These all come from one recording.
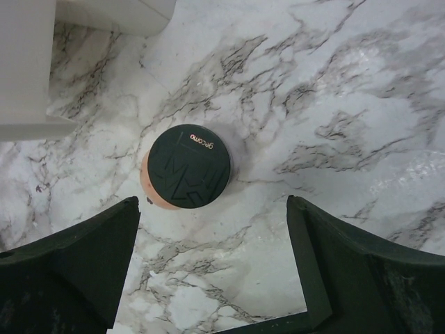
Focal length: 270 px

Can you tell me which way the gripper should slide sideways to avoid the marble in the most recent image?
left
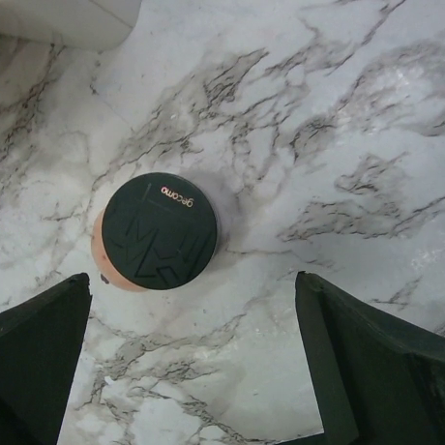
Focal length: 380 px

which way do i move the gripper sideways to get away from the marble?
left
